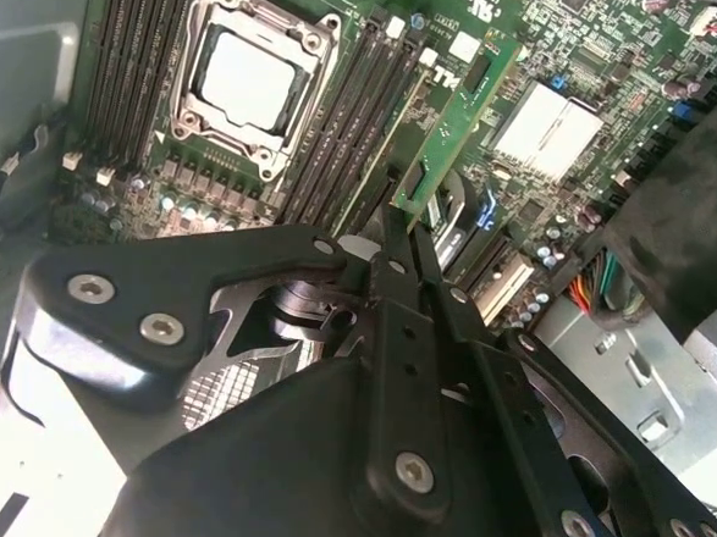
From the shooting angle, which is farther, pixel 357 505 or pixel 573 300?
pixel 573 300

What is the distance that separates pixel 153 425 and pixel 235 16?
230 millimetres

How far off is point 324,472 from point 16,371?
0.169ft

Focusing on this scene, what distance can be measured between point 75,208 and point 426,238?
266mm

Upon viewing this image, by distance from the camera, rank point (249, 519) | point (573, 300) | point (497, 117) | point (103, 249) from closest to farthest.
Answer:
1. point (249, 519)
2. point (103, 249)
3. point (497, 117)
4. point (573, 300)

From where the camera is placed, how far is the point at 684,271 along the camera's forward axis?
21.0 cm

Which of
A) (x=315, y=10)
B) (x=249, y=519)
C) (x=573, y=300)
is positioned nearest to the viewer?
(x=249, y=519)

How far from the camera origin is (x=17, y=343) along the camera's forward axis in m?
0.074

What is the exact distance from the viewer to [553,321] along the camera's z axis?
0.324 m

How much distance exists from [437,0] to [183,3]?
13.0cm

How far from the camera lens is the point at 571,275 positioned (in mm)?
294

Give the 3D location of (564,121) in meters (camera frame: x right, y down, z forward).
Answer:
(0.111, -0.079, 0.257)

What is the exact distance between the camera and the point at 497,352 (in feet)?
0.343

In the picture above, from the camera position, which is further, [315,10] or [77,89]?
[77,89]

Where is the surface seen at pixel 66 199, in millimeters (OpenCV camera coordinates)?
(-191, -45, 316)

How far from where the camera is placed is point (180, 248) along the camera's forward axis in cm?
9.2

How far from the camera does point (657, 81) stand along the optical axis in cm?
25.2

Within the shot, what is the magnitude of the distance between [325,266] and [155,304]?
0.043 m

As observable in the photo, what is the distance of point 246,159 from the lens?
292mm

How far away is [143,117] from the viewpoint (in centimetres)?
27.9

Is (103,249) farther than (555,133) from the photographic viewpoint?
No

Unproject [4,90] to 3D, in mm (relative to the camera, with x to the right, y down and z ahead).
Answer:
(-170, -85, 230)

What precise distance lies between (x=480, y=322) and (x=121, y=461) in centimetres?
8.8
